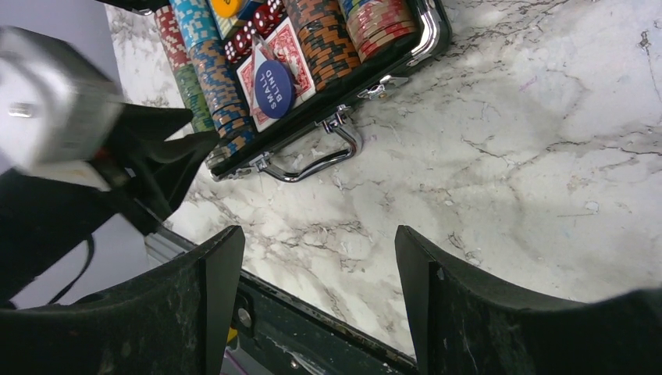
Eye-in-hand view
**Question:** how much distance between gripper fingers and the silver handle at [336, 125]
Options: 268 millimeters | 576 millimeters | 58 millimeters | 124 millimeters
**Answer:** 124 millimeters

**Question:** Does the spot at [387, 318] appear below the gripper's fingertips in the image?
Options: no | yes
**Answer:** yes

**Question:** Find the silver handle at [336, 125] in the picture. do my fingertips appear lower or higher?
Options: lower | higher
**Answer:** lower

